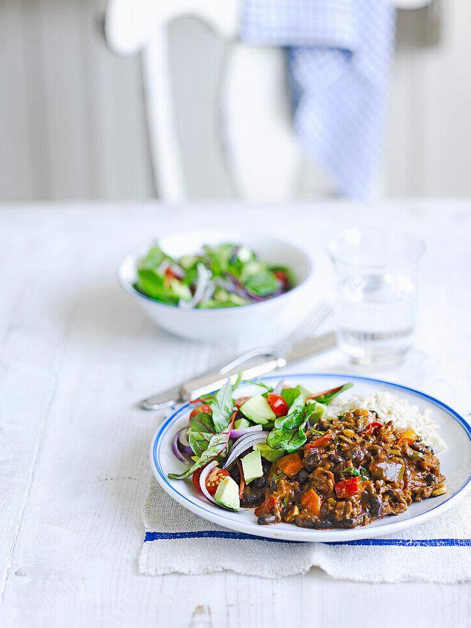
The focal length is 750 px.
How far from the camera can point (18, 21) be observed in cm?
241

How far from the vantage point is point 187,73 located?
2.51m

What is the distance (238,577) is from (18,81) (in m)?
2.30

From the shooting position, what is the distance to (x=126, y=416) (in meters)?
0.85

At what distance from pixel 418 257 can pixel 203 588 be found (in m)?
0.52

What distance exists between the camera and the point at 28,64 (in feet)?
8.18

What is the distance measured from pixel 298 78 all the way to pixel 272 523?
132cm

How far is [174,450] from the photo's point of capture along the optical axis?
72 cm

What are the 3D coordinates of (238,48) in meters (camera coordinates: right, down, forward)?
(0.01, -0.60, 1.67)

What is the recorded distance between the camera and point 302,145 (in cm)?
181

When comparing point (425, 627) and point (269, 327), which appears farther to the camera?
point (269, 327)

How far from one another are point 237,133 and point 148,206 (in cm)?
36

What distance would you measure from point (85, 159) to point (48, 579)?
2219 millimetres

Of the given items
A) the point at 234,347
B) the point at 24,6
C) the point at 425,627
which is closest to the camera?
the point at 425,627

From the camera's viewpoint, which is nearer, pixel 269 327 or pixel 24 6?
pixel 269 327

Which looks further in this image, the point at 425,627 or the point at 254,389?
the point at 254,389

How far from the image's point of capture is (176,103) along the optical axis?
2559 mm

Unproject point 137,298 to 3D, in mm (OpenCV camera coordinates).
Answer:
(-129, -20, 989)

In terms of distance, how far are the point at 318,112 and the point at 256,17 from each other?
286 millimetres

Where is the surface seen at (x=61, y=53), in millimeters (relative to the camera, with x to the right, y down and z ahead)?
(-576, -862, 2468)

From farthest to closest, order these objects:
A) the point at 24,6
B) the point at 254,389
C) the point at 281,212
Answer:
the point at 24,6 > the point at 281,212 > the point at 254,389

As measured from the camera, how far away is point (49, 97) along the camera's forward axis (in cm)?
256

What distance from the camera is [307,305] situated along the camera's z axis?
3.64 feet
